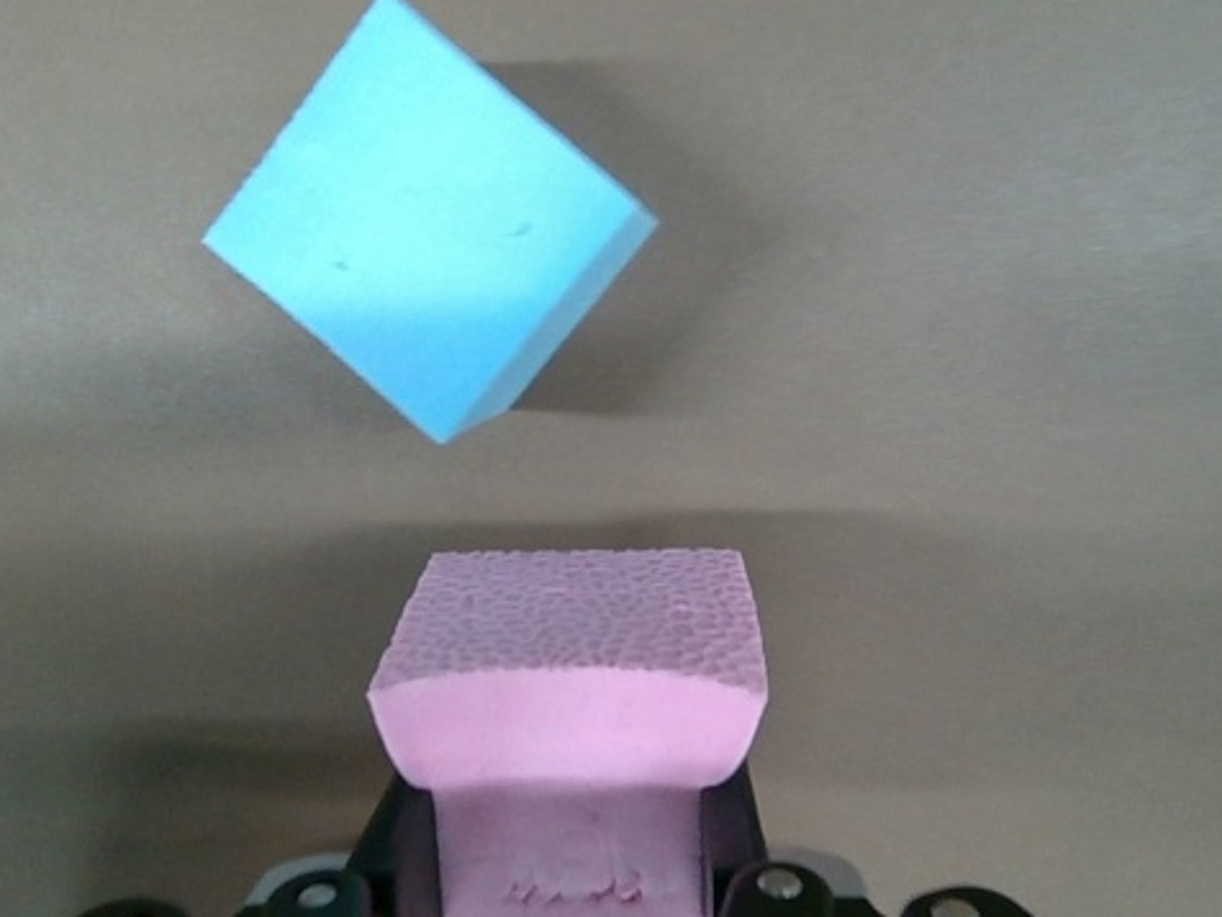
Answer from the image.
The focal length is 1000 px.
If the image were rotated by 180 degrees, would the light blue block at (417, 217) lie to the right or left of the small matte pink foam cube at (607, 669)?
right
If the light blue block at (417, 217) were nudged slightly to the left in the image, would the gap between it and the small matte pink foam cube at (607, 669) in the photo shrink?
no
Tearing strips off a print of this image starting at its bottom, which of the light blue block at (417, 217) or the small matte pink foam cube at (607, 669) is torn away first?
the small matte pink foam cube
